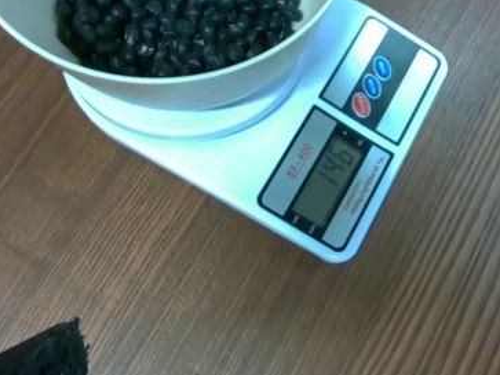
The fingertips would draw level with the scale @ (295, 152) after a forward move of 7 inches.
